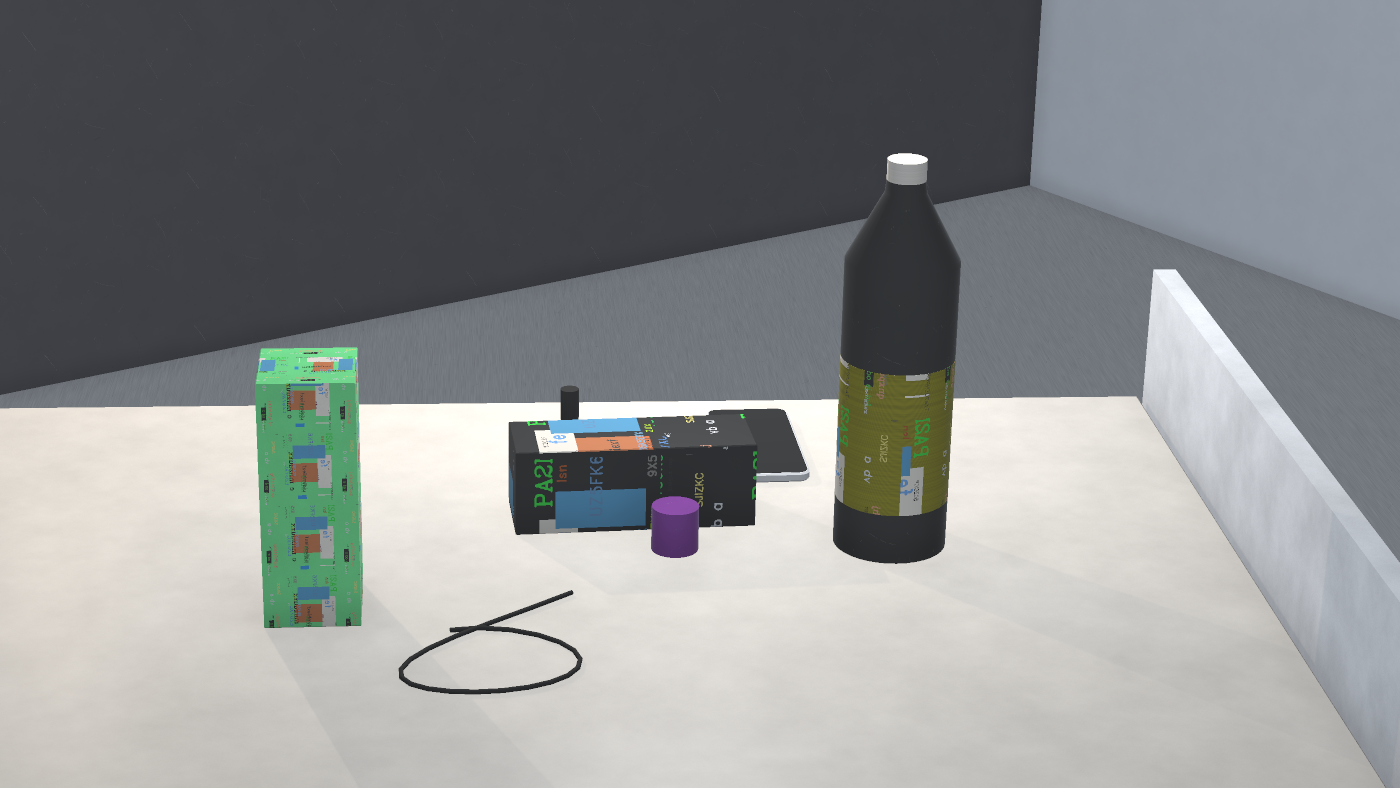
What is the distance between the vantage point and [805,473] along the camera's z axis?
7.497 feet

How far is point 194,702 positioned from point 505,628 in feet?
0.78

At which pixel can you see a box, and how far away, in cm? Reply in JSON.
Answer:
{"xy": [629, 471], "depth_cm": 216.7}

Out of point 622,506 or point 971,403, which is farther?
point 971,403

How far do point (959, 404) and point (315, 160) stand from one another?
2.51m

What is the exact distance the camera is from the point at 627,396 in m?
4.61

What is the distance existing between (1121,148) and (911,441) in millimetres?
3564

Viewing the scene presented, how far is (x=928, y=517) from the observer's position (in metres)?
2.13

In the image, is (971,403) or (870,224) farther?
(971,403)

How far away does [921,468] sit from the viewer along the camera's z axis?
2.11m

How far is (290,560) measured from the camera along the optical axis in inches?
78.39

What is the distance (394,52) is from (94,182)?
58.4 cm

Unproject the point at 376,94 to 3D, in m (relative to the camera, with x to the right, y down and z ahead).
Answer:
(-0.560, -0.519, 4.803)

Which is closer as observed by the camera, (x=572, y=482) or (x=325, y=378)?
(x=325, y=378)

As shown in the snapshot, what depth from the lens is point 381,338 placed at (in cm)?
484.6

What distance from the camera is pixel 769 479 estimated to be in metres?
2.28

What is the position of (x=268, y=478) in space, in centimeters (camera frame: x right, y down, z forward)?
(-30.6, 6.0, 196.7)

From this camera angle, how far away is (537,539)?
2.17 m
